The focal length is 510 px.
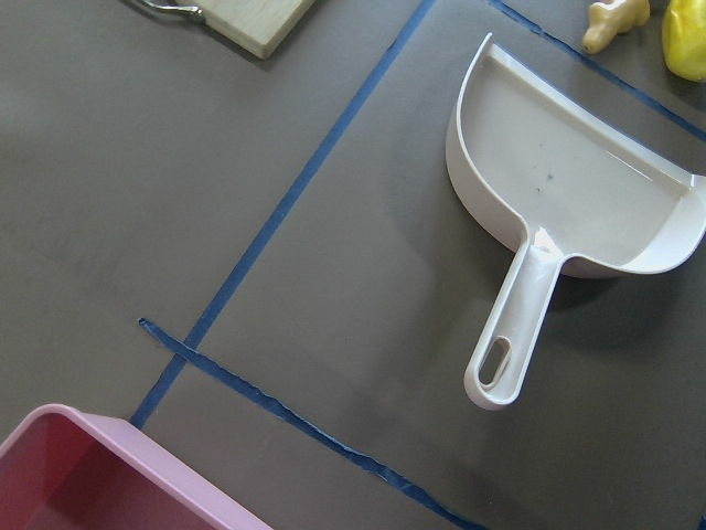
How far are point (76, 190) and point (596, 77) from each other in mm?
440

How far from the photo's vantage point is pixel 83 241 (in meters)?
0.355

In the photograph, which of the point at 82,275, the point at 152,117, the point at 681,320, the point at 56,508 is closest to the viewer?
the point at 56,508

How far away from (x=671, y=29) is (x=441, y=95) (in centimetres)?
22.8

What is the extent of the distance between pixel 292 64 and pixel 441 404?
28.8cm

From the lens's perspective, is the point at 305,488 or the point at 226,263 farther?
the point at 226,263

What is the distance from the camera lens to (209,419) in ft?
1.119

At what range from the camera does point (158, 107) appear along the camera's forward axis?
1.268 feet

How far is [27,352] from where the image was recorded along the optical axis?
13.12 inches

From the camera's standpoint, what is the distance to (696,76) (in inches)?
18.07

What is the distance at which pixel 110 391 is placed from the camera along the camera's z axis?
0.336m

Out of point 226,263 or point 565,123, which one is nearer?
point 226,263

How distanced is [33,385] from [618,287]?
0.431m

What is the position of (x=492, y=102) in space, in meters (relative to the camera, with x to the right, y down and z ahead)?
(0.117, -0.140, 0.433)

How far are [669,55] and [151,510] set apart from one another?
21.86 inches

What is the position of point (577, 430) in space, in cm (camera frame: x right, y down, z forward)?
(16.5, 12.0, 37.9)

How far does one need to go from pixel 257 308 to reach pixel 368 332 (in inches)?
3.21

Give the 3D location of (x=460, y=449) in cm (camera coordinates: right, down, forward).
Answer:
(7.6, 12.8, 36.2)

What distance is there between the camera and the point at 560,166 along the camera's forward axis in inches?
16.91

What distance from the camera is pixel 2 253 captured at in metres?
0.345

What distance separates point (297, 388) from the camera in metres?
0.355

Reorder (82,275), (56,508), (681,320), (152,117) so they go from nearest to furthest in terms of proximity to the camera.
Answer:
(56,508)
(82,275)
(152,117)
(681,320)

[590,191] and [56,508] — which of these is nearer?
[56,508]
